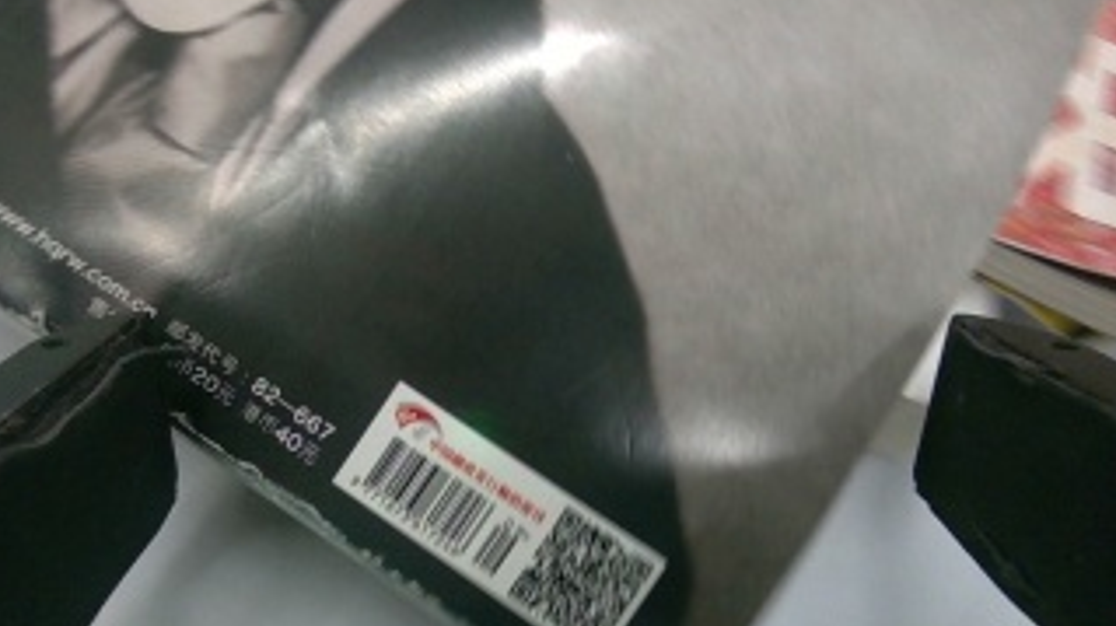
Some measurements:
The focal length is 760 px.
**Does the white barcode label measure wider than 3.1 centimeters across? True or false?**
false

**How big is the white barcode label along its longest side?**
3.5 centimeters

**Say how far the top magazine located at (509, 190) is from the white barcode label located at (544, 554).**
4.3 centimeters

